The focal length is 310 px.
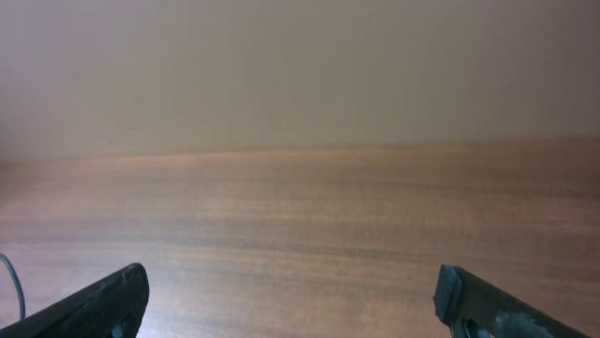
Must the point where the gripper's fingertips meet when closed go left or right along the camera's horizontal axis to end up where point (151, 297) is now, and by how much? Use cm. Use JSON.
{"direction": "left", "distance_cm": 17.1}

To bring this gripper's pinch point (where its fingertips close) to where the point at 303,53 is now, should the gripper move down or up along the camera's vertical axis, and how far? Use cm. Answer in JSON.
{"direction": "up", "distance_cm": 20.7}

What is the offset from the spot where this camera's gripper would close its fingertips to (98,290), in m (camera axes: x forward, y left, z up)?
(-0.022, 0.047, 0.005)

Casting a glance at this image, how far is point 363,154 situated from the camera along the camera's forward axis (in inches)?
20.20

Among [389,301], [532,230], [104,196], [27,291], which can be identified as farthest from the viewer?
[104,196]

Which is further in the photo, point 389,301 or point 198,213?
point 198,213

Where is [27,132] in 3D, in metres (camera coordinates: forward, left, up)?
(0.699, 0.626, 0.081)

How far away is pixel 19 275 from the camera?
42.4 centimetres

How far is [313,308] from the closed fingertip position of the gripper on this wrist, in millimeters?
241

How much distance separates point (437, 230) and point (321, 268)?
14.6 cm

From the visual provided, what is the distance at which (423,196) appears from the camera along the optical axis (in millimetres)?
409

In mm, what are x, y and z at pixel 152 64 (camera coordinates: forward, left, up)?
(523, 251, 179)

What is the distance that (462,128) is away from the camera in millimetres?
481

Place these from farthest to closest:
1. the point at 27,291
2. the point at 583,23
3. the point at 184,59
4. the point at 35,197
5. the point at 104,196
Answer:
the point at 35,197, the point at 104,196, the point at 184,59, the point at 27,291, the point at 583,23

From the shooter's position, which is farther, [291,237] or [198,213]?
[198,213]

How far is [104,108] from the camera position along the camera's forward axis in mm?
606

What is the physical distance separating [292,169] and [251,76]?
168mm

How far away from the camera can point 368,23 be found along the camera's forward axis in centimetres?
41.4

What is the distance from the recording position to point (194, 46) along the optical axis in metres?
0.49

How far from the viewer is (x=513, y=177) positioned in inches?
16.01

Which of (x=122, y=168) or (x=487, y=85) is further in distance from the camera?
(x=122, y=168)

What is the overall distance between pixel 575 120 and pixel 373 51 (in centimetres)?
31.1

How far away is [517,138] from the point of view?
1.548 ft

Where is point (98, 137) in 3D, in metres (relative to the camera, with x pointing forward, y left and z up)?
(0.660, 0.433, 0.066)

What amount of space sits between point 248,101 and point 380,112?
0.22m

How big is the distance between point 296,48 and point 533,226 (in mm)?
382

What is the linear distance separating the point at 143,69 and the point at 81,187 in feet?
0.89
